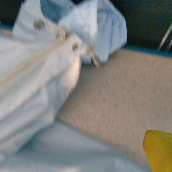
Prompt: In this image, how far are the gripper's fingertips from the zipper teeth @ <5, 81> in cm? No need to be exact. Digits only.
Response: 19

